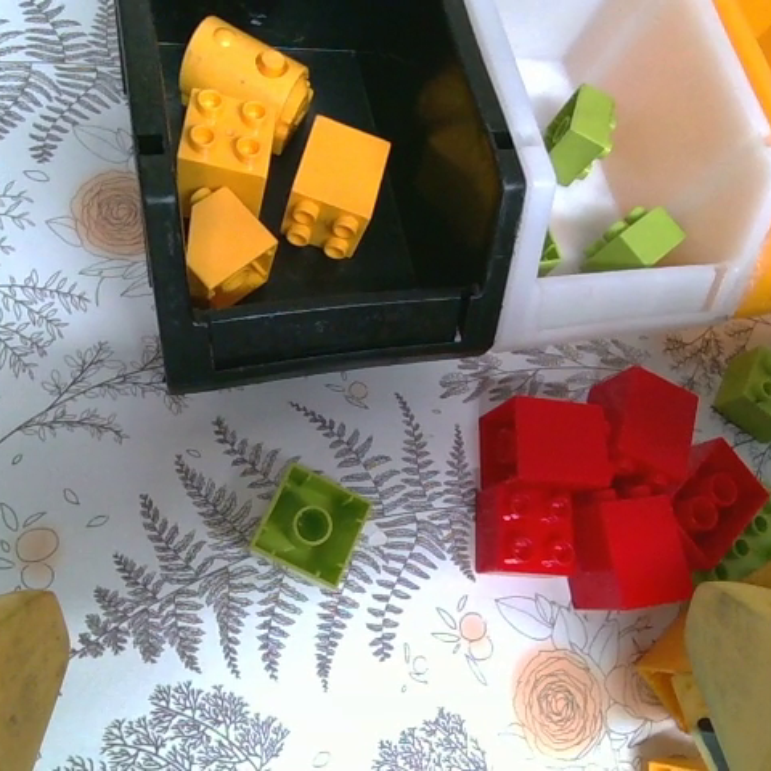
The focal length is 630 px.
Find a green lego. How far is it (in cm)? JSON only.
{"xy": [310, 529], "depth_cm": 21.2}
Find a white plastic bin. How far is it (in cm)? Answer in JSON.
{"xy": [696, 148], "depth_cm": 27.0}
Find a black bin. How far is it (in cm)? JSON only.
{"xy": [399, 73], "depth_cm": 25.9}
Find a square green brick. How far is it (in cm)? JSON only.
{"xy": [763, 394], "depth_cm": 27.8}
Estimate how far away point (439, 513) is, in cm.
24.4
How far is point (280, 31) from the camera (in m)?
0.28
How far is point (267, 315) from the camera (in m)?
0.20
